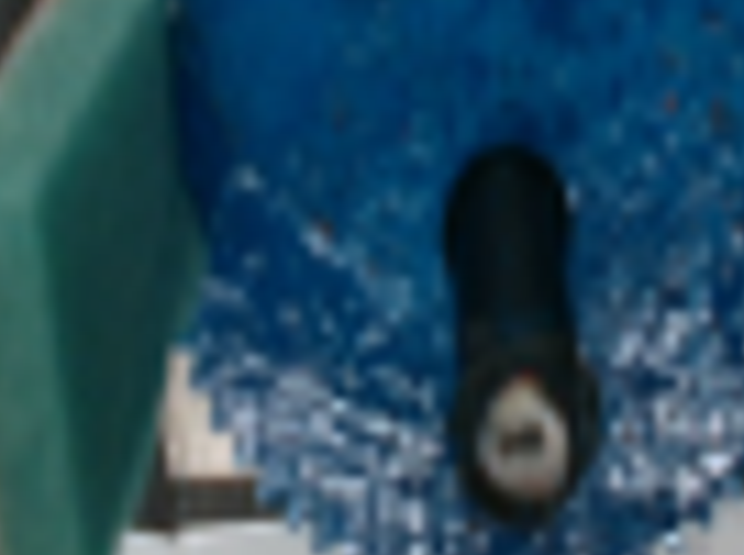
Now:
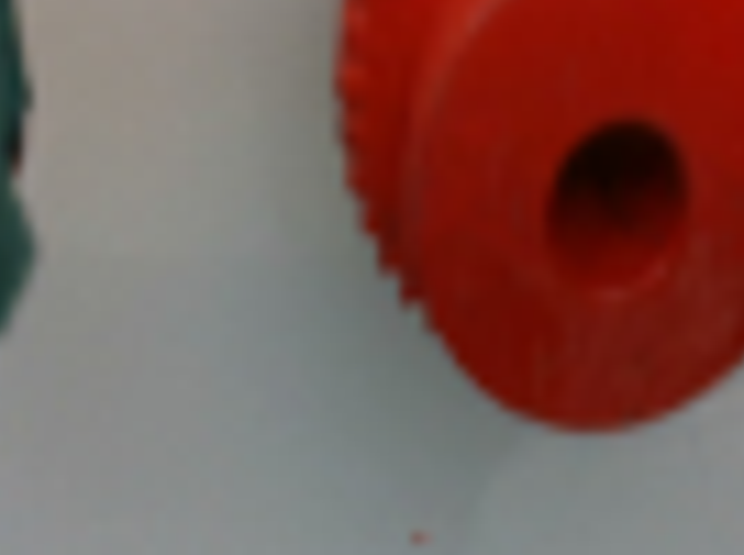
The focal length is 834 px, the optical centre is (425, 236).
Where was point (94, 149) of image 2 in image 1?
out of view
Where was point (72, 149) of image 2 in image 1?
out of view
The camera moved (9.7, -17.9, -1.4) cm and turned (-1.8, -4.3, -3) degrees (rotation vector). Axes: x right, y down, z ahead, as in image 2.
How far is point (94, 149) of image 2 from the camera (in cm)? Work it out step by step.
In image 1: out of view, so can't triangulate
Depth by eye ≈ 25.3 cm
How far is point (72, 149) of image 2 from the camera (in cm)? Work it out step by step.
In image 1: out of view, so can't triangulate
Depth by eye ≈ 25.4 cm
